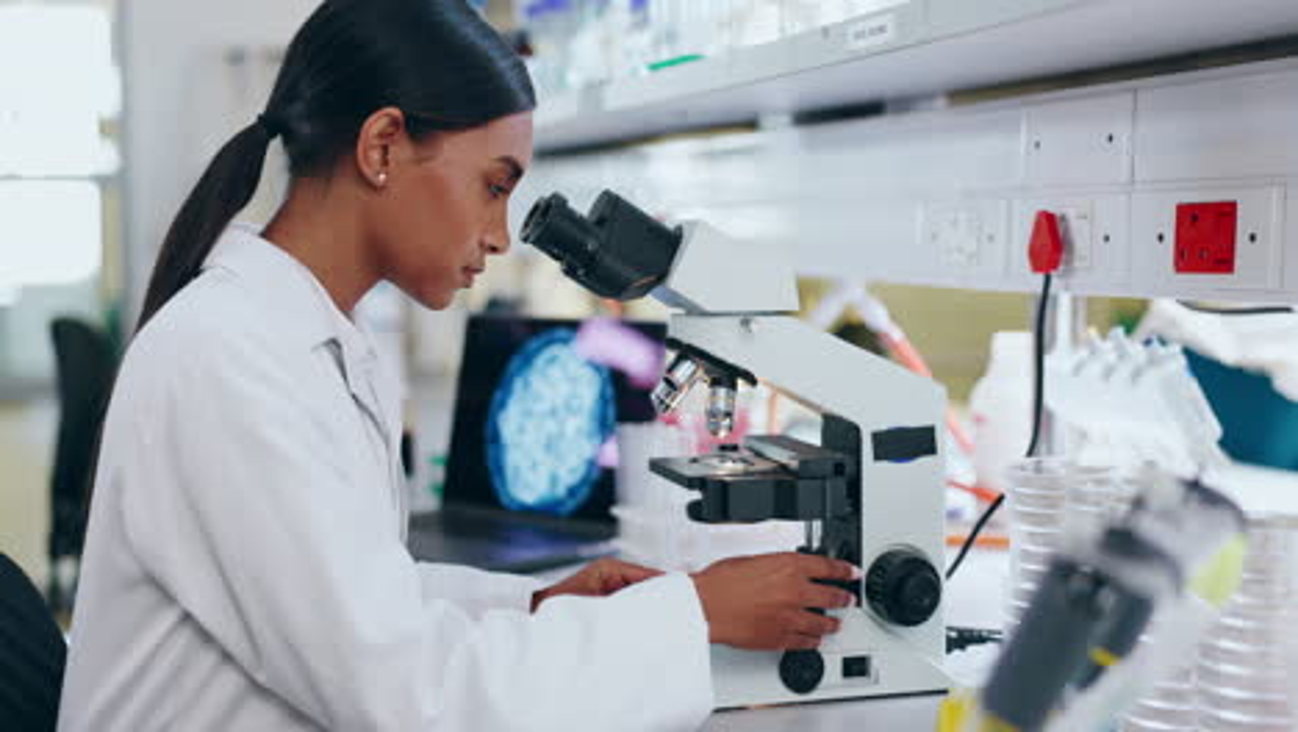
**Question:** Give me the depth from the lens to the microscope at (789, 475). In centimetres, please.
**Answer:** The estimated depth of the microscope at (789, 475) from the camera is 153.0 centimetres.

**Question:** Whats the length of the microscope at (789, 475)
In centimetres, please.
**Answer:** Measured along its longest side, the microscope at (789, 475) is about 46.1 centimetres.

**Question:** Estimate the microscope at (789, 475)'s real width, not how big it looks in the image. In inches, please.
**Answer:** The real-world width of the microscope at (789, 475) is close to 7.9 inches.

